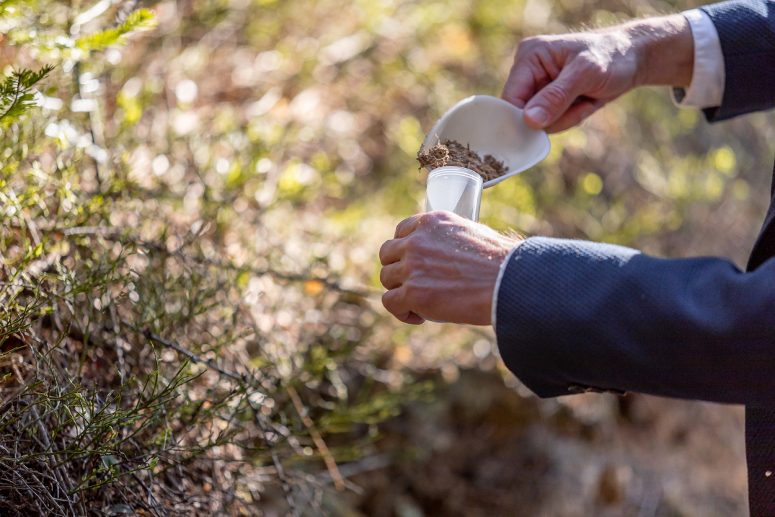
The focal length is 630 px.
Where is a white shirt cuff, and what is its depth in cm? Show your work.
Pixel: (702, 65)
Opposite edges: (701, 107), (704, 11)
Apparent span = sqrt((704 - 701)^2 + (107 - 11)^2) = 96 px
Physical span ≈ 8.9 cm
Depth = focal length * physical span / apparent span = 630 * 8.9 / 96 = 58.4 cm
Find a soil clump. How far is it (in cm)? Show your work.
Pixel: (460, 159)
Opposite edges: (418, 151), (507, 169)
Apparent span = sqrt((507 - 418)^2 + (169 - 151)^2) = 91 px
Physical span ≈ 7.2 cm
Depth = focal length * physical span / apparent span = 630 * 7.2 / 91 = 49.8 cm
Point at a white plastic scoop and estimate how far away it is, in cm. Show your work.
Pixel: (492, 132)
Opposite edges: (441, 117), (547, 152)
Apparent span = sqrt((547 - 441)^2 + (152 - 117)^2) = 112 px
Physical span ≈ 10.0 cm
Depth = focal length * physical span / apparent span = 630 * 10.0 / 112 = 56.2 cm
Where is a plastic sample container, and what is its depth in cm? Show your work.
Pixel: (454, 191)
Opposite edges: (427, 182), (480, 200)
Apparent span = sqrt((480 - 427)^2 + (200 - 182)^2) = 56 px
Physical span ≈ 4.1 cm
Depth = focal length * physical span / apparent span = 630 * 4.1 / 56 = 46.1 cm
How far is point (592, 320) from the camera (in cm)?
39.4
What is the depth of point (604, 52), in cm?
57.3
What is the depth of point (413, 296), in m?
0.42
